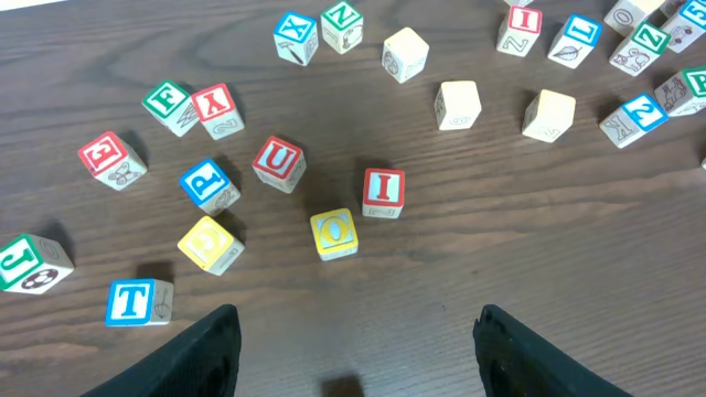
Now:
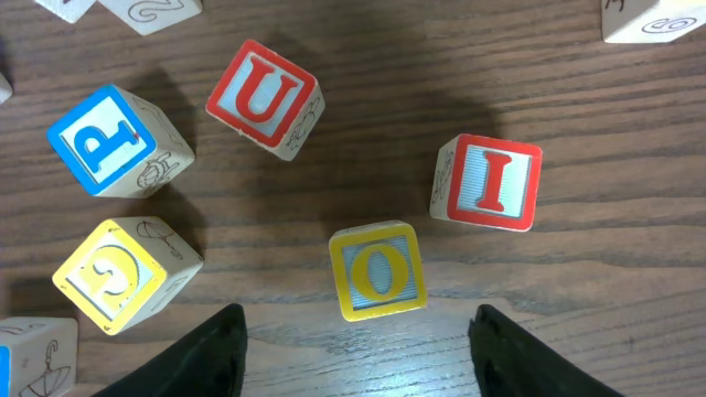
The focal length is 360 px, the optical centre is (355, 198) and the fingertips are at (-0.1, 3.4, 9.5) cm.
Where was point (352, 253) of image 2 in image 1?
[322, 222]
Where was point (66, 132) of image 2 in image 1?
[187, 179]
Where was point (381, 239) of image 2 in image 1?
[334, 215]
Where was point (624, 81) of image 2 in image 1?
[452, 146]
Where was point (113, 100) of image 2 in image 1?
[210, 164]
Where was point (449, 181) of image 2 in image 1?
[364, 188]
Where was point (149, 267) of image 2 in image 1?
[225, 237]
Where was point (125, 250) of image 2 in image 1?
[213, 230]
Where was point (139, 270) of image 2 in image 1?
[220, 239]
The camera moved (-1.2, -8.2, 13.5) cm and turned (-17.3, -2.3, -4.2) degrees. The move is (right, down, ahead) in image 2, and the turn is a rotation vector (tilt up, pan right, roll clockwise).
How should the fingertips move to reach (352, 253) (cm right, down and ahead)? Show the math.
Match in image 1: (322, 222)
Lens distortion: small
Corrected for the turn = (322, 222) rotated by (17.3, 2.3, 4.2) degrees = (338, 110)
Disparity in y = 110 - 253 = -143 px
Pixels from centre = 110 - 198 = -88 px
Depth = (focal length · move down - pixels from centre · move ahead) / disparity = (360 · (-8.2) - (-88) · 13.5) / (-143) = (-2952 - (-1188)) / (-143) = -1764 / (-143) = 12.3 cm
Right of the camera = (x - centre x) · depth / focal length = (352 - 355) · 12.3 / 360 = -0.1 cm
Down from the camera = (y - centre y) · depth / focal length = (253 - 198) · 12.3 / 360 = 1.9 cm
Offset = (right, down, depth) - fingertips = (-0.1, 1.9, 12.3) - (-0.1, 3.4, 9.5) = (0.0, -1.5, 2.8) cm
Between the fingers? no
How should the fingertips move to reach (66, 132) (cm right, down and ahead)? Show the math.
Match in image 1: (187, 179)
Lens distortion: small
Corrected for the turn = (187, 179) rotated by (17.3, 2.3, 4.2) degrees = (199, 53)
Disparity in x = 199 - 66 = 133 px
Pixels from centre = 199 - 355 = -156 px
Depth = (focal length · move right - pixels from centre · move ahead) / disparity = (360 · (-1.2) - (-156) · 13.5) / 133 = (-432 - (-2106)) / 133 = 1674 / 133 = 12.6 cm
Right of the camera ≈ -10.3 cm
Down from the camera ≈ -2.3 cm
Offset = (right, down, depth) - fingertips = (-10.3, -2.3, 12.6) - (-0.1, 3.4, 9.5) = (-10.2, -5.7, 3.1) cm
Between the fingers? no
